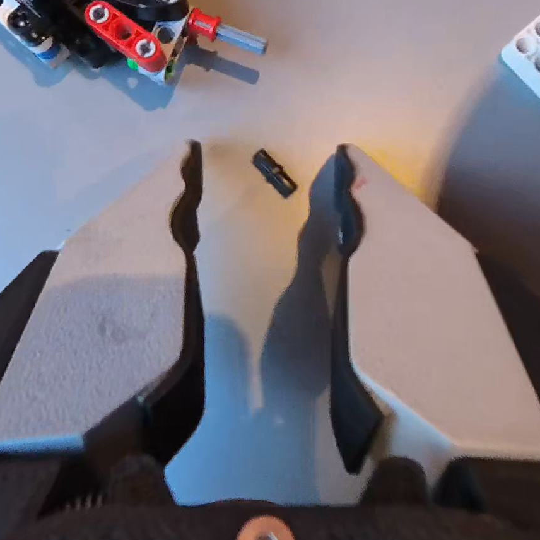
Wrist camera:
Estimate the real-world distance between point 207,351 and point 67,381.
Around 8.3 centimetres, point to point.

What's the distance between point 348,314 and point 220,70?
My estimate is 10.4 centimetres.

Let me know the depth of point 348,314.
8.3 centimetres.

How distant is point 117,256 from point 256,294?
Just about 6.7 centimetres.

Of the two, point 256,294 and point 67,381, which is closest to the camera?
Point 67,381 is nearer.

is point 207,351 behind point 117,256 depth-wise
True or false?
true

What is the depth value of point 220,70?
15.4 centimetres.

